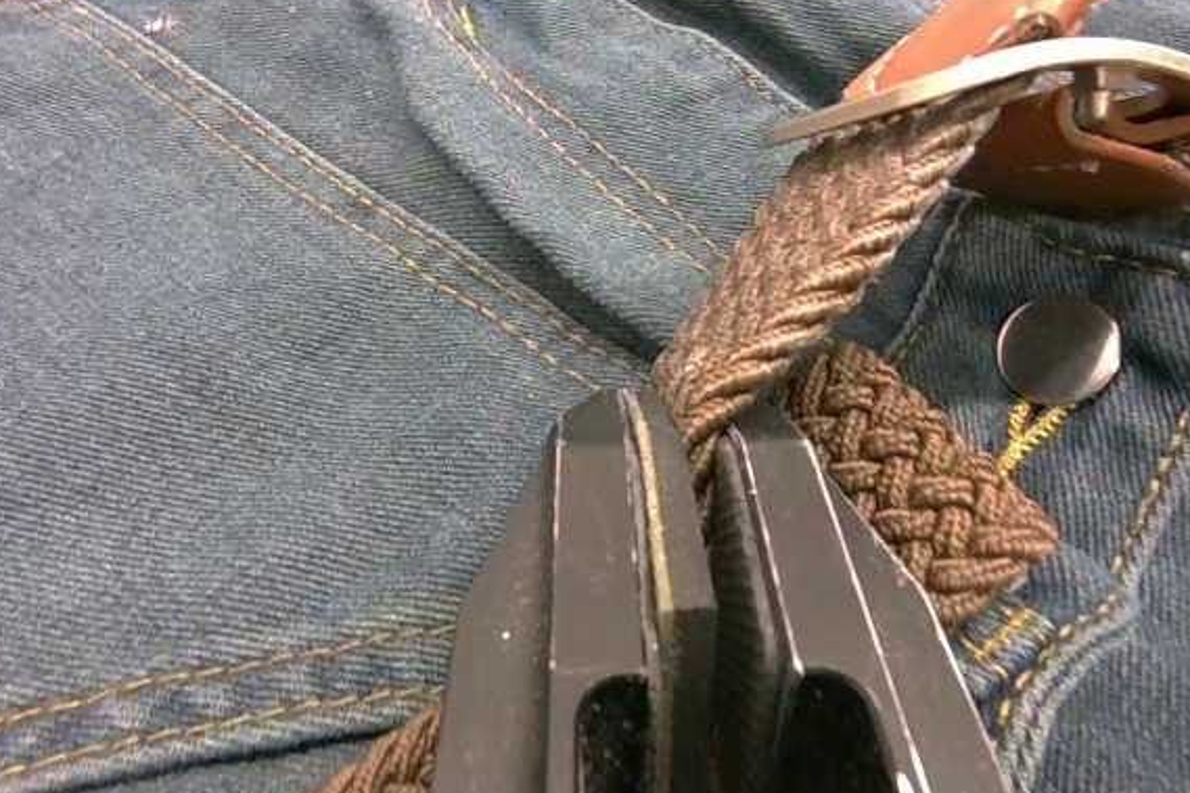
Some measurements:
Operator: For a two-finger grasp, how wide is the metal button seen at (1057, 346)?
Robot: 1.6 cm
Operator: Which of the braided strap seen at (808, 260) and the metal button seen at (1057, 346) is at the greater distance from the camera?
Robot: the metal button
